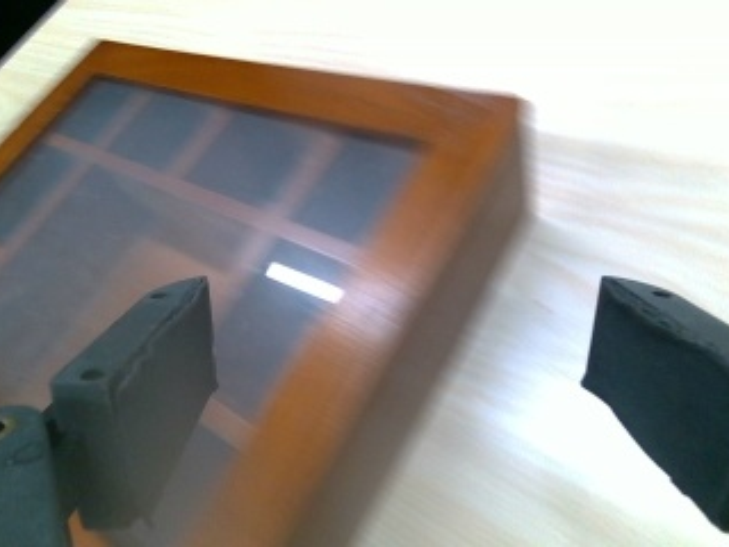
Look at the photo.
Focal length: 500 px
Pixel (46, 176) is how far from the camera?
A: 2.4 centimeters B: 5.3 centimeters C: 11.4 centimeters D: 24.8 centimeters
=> D
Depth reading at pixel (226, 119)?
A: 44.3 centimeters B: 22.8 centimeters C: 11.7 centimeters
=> B
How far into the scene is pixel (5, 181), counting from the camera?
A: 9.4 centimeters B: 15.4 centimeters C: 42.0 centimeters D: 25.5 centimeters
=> D
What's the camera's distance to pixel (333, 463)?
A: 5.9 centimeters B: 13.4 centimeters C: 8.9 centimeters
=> B
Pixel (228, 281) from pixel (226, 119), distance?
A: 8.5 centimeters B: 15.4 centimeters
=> A
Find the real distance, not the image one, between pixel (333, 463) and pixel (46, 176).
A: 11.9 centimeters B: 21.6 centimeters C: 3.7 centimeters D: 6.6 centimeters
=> B
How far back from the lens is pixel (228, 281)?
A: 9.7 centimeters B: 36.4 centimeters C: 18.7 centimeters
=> C
